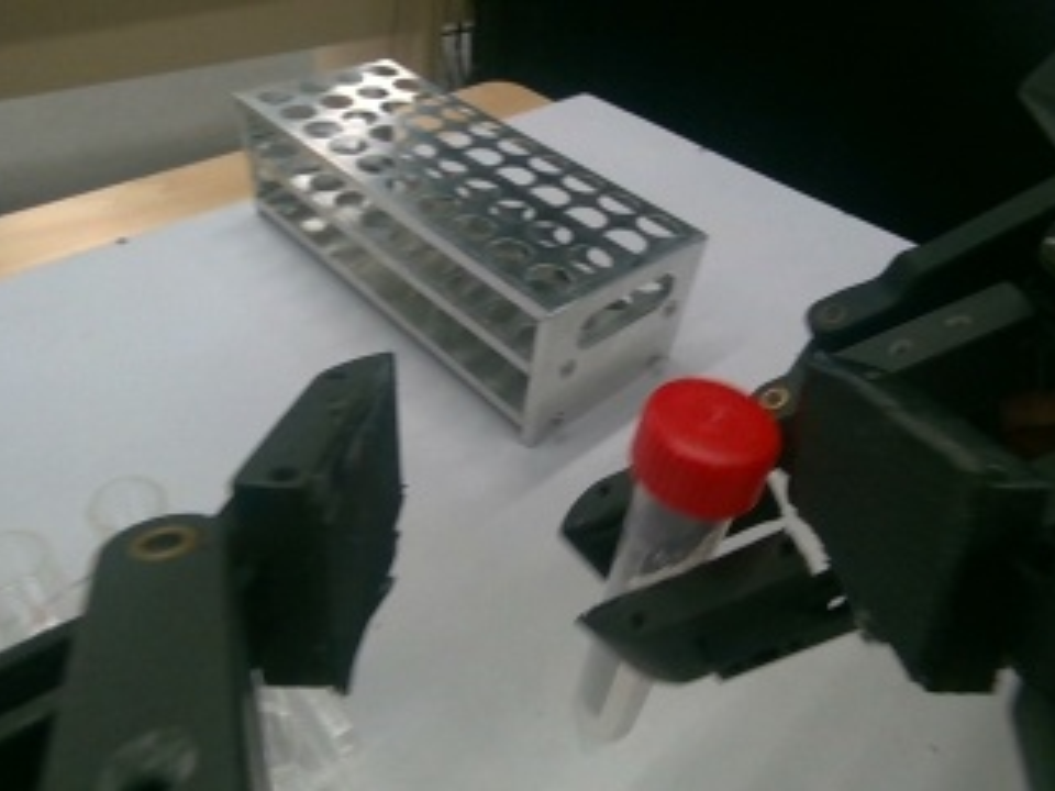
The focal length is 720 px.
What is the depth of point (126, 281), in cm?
37.1
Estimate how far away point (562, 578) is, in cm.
26.8
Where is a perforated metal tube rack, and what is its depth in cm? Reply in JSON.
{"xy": [512, 255], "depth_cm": 29.4}
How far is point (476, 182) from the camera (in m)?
0.331
